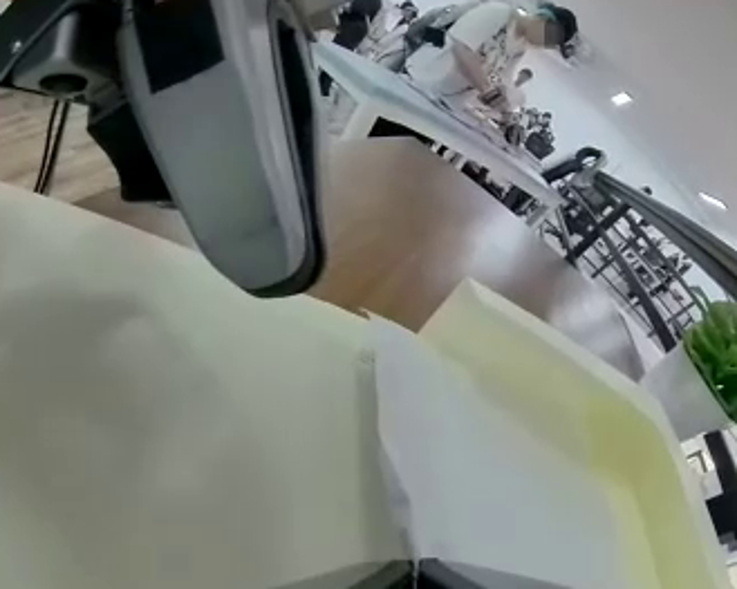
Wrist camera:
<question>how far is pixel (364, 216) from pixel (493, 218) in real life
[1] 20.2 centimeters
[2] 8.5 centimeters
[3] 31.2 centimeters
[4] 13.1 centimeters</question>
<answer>[3]</answer>
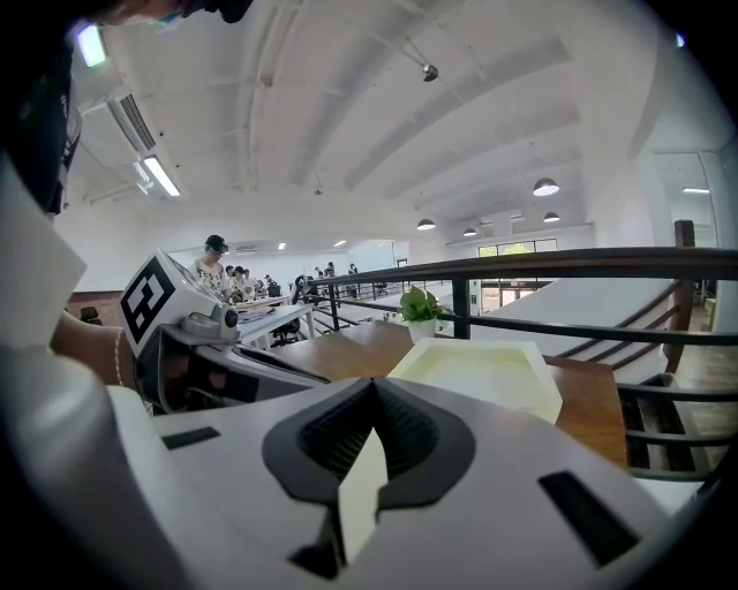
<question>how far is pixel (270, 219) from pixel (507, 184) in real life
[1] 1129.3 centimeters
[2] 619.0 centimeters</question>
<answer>[2]</answer>
